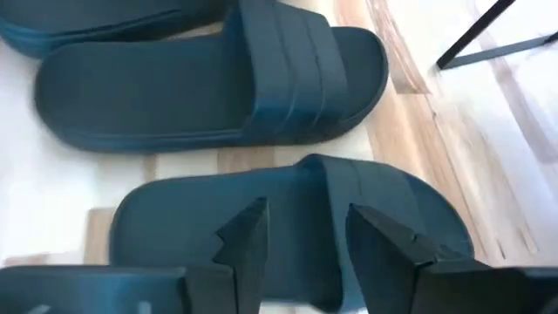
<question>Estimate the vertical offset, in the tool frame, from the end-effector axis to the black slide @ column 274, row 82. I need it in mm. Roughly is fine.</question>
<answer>Up 37 millimeters</answer>
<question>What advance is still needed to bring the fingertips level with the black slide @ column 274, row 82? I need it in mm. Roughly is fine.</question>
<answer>About 91 millimeters</answer>
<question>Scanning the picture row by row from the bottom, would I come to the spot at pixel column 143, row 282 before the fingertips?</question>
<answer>Yes</answer>
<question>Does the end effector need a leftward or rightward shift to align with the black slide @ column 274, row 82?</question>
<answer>Left</answer>
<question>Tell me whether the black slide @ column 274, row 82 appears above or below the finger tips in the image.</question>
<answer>Above</answer>
